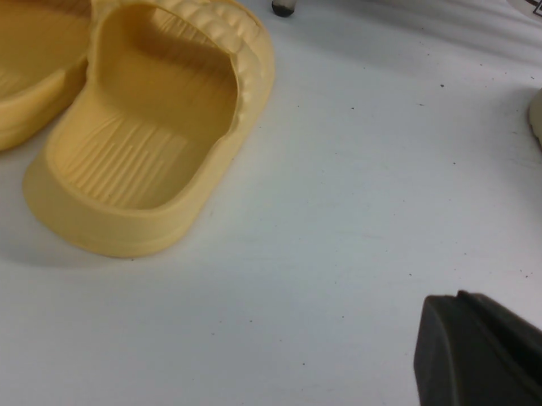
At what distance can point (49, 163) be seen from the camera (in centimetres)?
22.6

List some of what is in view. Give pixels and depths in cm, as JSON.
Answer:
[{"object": "yellow slides", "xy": [141, 129], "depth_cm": 28.6}]

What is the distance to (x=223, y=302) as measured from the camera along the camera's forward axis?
23.7cm

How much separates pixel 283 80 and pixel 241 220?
0.154 metres

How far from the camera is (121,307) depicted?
0.732ft

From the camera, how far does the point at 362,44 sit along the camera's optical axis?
46.4cm

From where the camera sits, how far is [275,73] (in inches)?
15.52

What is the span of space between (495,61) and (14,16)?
1.401 ft

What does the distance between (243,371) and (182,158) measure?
121 millimetres

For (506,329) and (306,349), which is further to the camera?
(306,349)

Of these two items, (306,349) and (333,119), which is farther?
(333,119)

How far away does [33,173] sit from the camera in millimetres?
230

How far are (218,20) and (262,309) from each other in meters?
0.165

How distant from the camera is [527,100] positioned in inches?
18.35

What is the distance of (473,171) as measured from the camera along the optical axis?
365 millimetres

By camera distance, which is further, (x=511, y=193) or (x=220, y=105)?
(x=511, y=193)

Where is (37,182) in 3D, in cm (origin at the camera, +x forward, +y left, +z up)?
(22.6, 10.4, 0.9)

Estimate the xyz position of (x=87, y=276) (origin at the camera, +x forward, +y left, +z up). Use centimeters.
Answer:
(23.0, 8.3, -3.3)
